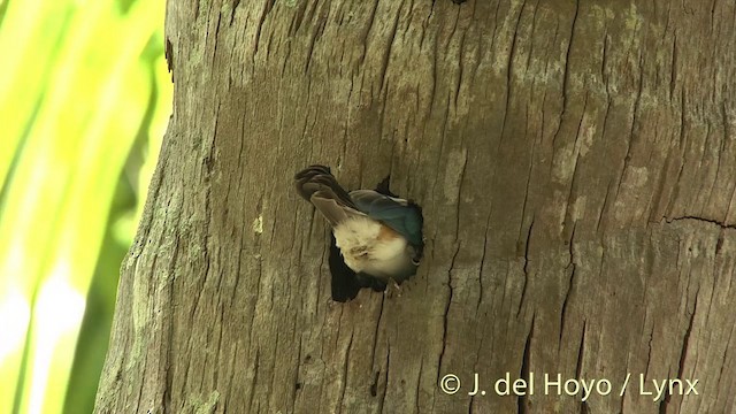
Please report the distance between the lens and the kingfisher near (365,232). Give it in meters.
about 1.191 meters

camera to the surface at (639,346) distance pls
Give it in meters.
about 1.197 meters

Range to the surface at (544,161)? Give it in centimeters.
about 119.0 centimeters

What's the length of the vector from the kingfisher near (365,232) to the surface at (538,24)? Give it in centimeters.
about 23.7 centimeters

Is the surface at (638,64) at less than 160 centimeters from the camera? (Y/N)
Y

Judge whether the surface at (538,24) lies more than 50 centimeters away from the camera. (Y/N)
Y

